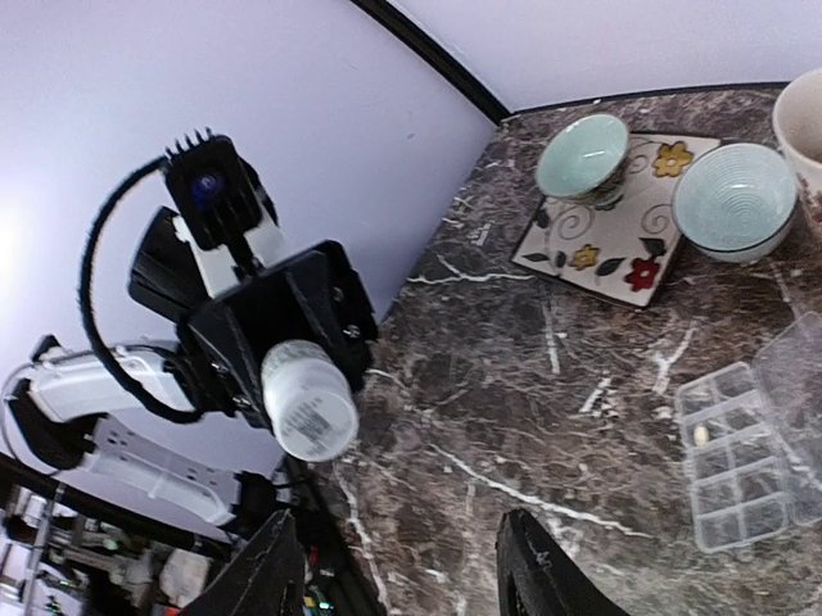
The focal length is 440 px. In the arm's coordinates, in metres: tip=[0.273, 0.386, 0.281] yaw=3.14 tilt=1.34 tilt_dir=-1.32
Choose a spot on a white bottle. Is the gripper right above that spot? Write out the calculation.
White bottle: at (306, 394)
Spot straight below the gripper: (690, 567)
Gap right in the image ≈ -0.019 m
Gap up in the image ≈ 0.040 m
Image right, in the arm's axes = (cos(yaw), sin(yaw)) = (cos(3.14), sin(3.14)) = (-1.000, 0.002)
Image up, in the arm's axes = (-sin(yaw), cos(yaw)) = (-0.002, -1.000)
Move = gap right × image right + gap up × image up = -0.019 × (-1.000, 0.002) + 0.040 × (-0.002, -1.000) = (0.019, -0.040) m
New position = tip + move = (0.273, 0.386) + (0.019, -0.040) = (0.292, 0.346) m
Distance to move = √(0.019² + (-0.040)²) = 0.044 m
Lined up (within 0.02 m)? 0.044 ≥ 0.02, so no
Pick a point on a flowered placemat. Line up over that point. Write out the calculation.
Flowered placemat: at (614, 250)
Spot straight below the gripper: (690, 567)
Gap right in the image ≈ 0.040 m (measured in the arm's xy plane; from this camera angle, the point appears left of the landing spot)
Gap up in the image ≈ 0.299 m
Image right, in the arm's axes = (cos(yaw), sin(yaw)) = (cos(3.14), sin(3.14)) = (-1.000, 0.002)
Image up, in the arm's axes = (-sin(yaw), cos(yaw)) = (-0.002, -1.000)
Move = gap right × image right + gap up × image up = 0.040 × (-1.000, 0.002) + 0.299 × (-0.002, -1.000) = (-0.041, -0.299) m
New position = tip + move = (0.273, 0.386) + (-0.041, -0.299) = (0.232, 0.087) m
Distance to move = √((-0.041)² + (-0.299)²) = 0.302 m
Lined up before the move (within 0.02 m)? 0.302 ≥ 0.02, so no
